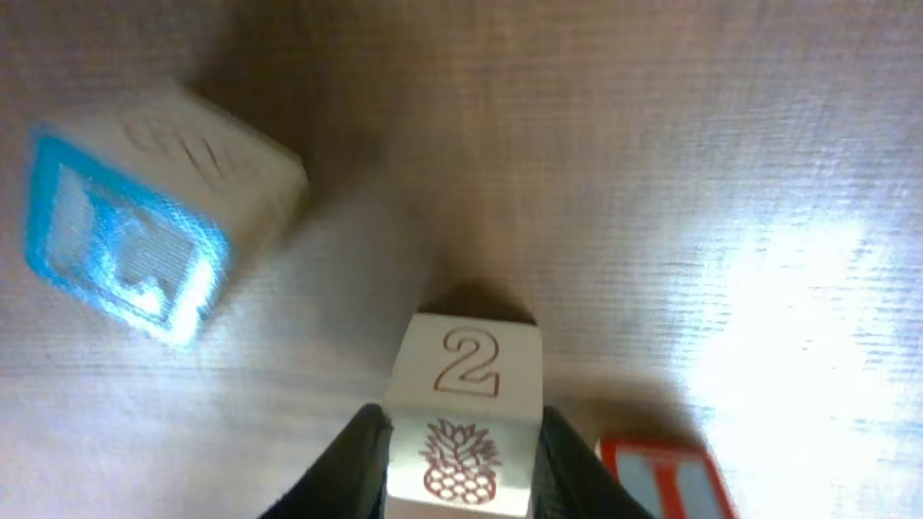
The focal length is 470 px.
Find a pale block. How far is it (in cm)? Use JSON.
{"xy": [168, 189], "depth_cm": 7.1}
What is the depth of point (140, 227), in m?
0.072
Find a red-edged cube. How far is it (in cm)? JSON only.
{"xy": [665, 473], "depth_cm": 11.9}
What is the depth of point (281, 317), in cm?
12.1
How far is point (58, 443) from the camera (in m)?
0.163
